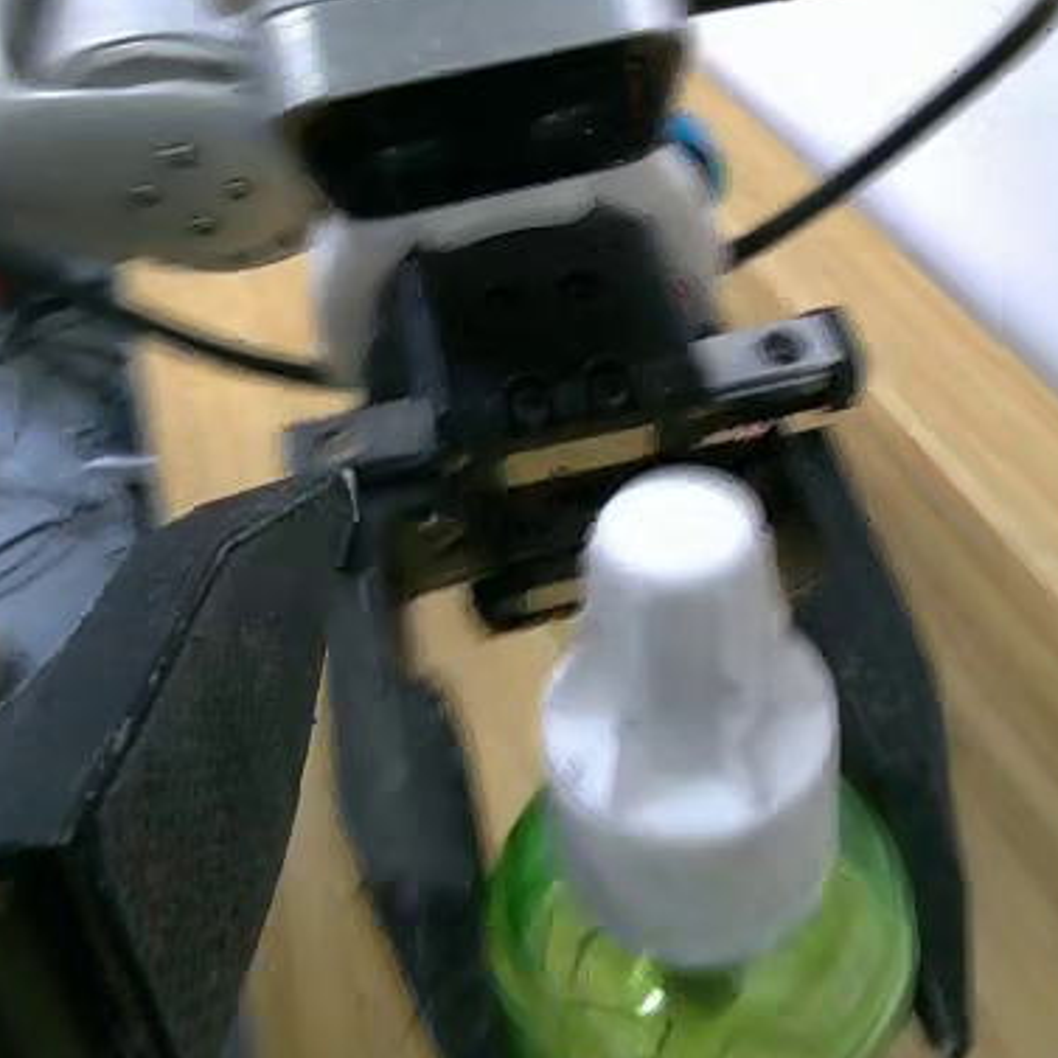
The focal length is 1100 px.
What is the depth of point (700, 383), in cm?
13.8
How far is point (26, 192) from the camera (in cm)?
19.3
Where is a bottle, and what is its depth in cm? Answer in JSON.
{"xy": [694, 893], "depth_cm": 8.5}
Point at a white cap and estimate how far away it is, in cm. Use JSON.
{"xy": [688, 708], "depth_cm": 8.3}
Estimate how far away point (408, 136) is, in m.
0.109
